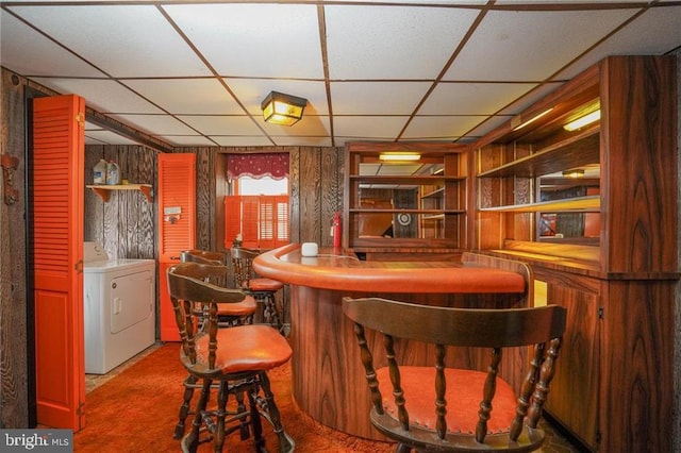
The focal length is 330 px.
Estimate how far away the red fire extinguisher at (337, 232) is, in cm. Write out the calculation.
Edges: (337, 211), (336, 249)
Physical size ≈ 41.3 cm
Size in the image = √((337 - 336)² + (249 - 211)²) = 38 px
Depth = focal length × physical size / size in the image = 330 × 41.3 / 38 = 358.7 cm
